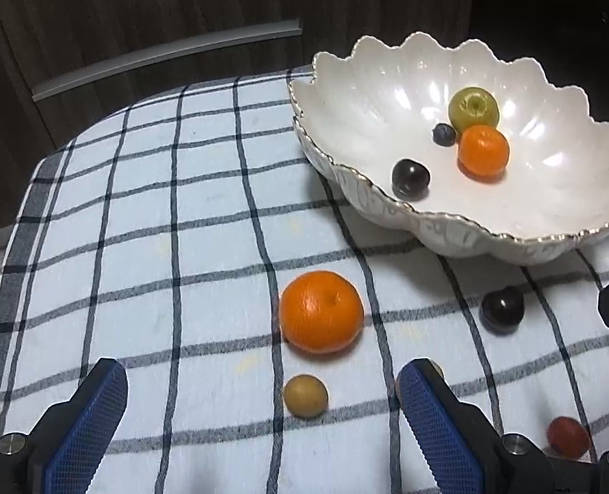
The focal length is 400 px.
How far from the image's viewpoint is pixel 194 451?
184 millimetres

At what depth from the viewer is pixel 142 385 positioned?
20.7cm

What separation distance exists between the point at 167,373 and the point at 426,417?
16.7 cm

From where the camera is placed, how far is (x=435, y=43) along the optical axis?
36.5 centimetres

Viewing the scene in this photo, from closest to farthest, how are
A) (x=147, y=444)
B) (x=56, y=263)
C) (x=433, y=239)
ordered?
(x=147, y=444) < (x=433, y=239) < (x=56, y=263)

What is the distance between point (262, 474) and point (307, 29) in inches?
32.09

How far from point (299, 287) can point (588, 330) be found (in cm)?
20.1

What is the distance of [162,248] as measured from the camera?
0.28m

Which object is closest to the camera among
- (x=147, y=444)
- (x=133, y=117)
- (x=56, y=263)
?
(x=147, y=444)

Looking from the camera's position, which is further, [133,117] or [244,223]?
[133,117]

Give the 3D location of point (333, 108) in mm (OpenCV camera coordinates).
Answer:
(27, -121, 334)

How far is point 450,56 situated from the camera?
365mm

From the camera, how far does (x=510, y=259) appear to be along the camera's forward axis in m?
0.22

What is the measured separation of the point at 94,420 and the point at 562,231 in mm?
304

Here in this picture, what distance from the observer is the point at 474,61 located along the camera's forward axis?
1.179 ft

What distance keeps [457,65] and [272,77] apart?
21.2cm

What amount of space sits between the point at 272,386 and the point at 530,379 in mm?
154

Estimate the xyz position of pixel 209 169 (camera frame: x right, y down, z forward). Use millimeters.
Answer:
(-81, -68, 333)

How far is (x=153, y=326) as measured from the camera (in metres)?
0.23

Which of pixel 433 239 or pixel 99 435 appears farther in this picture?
pixel 433 239

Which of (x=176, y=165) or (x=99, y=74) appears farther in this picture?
(x=99, y=74)

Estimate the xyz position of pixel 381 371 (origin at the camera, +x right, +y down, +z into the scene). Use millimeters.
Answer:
(44, 70, 214)

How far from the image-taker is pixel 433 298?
24.5 centimetres
